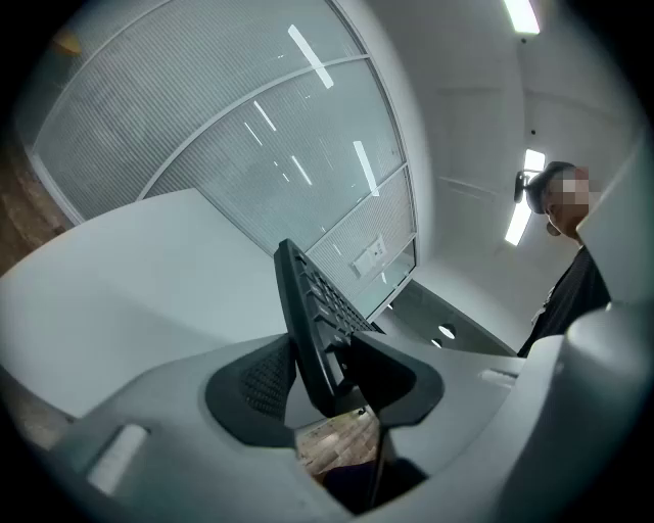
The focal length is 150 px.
Compared with the point at (359, 256), is the point at (429, 256) farther from the camera?
yes
Please report the distance between the lens and the point at (354, 293). Answer in feet. No need to be exact. Number only.
6
Determine whether the point at (208, 165) is located at a distance greater than 0.85 feet from the camera.
yes
Say the depth of the point at (454, 317). Answer in feet. No need to be exact. Number only.
9
Which of the two, the point at (262, 311) or the point at (194, 298), is further from the camera?
point at (262, 311)
how far is the point at (194, 298) from the point at (359, 256) in real life
Answer in feet. No need to be exact. Number only.
5
